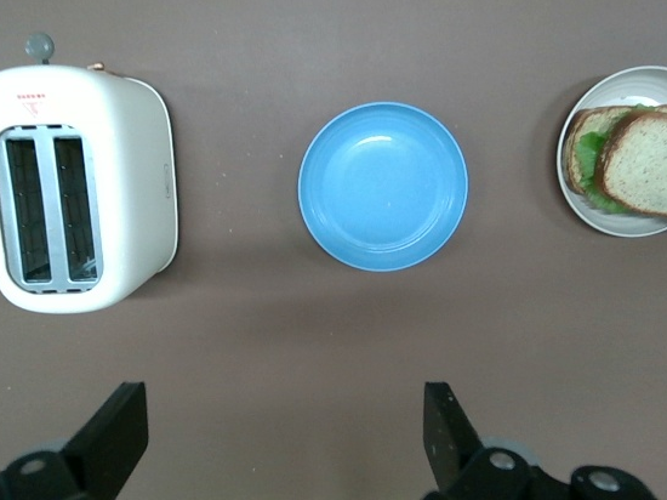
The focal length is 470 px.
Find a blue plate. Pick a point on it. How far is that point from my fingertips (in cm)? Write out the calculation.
Where the fingertips would meet: at (287, 391), depth ≈ 16.4 cm
Blue plate: at (383, 183), depth ≈ 56.7 cm
Ahead = object depth - fingertip depth = 56.7 - 16.4 = 40.3 cm
Right of the fingertips ≈ 9.1 cm
Down from the fingertips ≈ -9.9 cm
Distance = √(ahead² + right² + down²) = √(40.3² + 9.1² + (-9.9)²) = 42.5 cm
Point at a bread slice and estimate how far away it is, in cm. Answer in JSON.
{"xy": [648, 169], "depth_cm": 50.9}
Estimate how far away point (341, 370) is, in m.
0.614
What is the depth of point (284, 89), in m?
0.554
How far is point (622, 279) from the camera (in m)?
0.597
